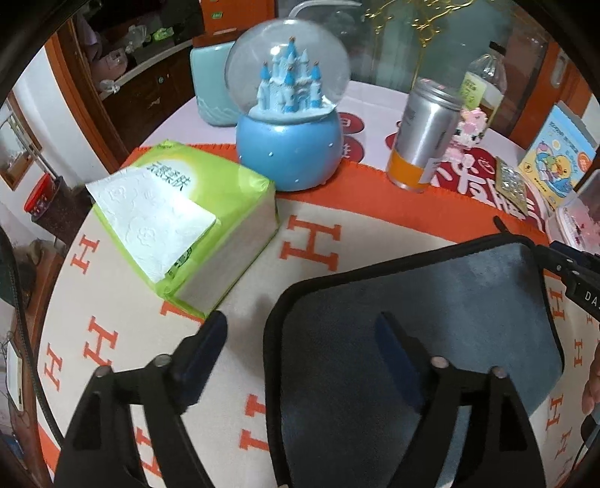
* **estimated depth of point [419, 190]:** 8.3 inches
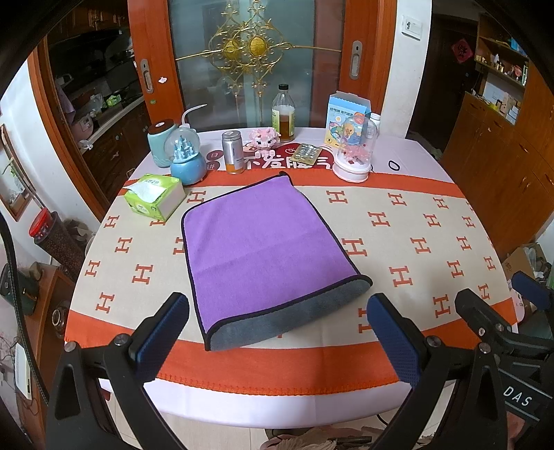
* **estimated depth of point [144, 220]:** 18.1 inches
